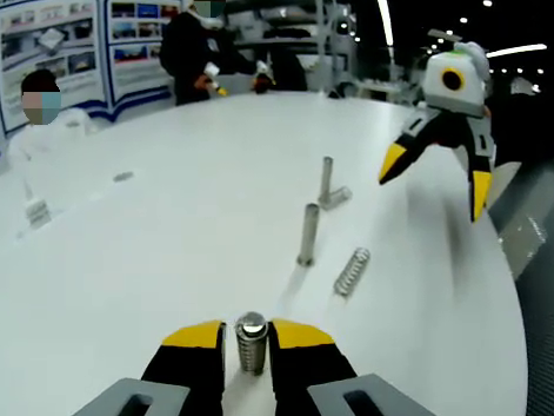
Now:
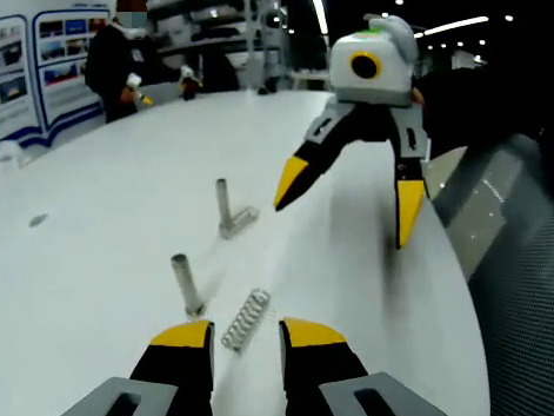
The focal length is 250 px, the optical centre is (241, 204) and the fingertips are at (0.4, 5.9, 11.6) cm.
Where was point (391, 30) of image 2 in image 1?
[471, 53]
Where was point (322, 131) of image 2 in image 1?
[416, 127]
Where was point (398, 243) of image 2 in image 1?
[472, 220]
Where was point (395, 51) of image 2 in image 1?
[474, 71]
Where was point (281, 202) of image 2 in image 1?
[384, 177]
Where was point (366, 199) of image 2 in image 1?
[436, 198]
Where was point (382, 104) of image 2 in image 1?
[461, 113]
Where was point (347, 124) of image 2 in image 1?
[433, 126]
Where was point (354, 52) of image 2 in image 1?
[445, 67]
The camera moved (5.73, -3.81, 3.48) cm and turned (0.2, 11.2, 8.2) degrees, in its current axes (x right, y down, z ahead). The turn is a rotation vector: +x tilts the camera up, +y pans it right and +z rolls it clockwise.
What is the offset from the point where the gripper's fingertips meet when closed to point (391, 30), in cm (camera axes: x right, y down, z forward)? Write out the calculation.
In image 1: (471, 53)
Lens distortion: too large to triangulate
Depth by eye ≈ 15.2 cm
Right of the camera ≈ 13.4 cm
Down from the camera ≈ -15.5 cm
From the fingertips = (right, down, depth) - fingertips = (13.4, -15.5, 15.2) - (0.4, 5.9, 11.6) = (13.0, -21.4, 3.6) cm
Would the fingertips close on that exact spot? no
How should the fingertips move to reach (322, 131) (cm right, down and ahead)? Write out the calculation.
In image 1: (416, 127)
Lens distortion: too large to triangulate
Depth by eye ≈ 21.0 cm
Right of the camera ≈ 7.3 cm
Down from the camera ≈ -6.5 cm
From the fingertips = (right, down, depth) - fingertips = (7.3, -6.5, 21.0) - (0.4, 5.9, 11.6) = (6.9, -12.4, 9.4) cm
Would the fingertips close on that exact spot? no
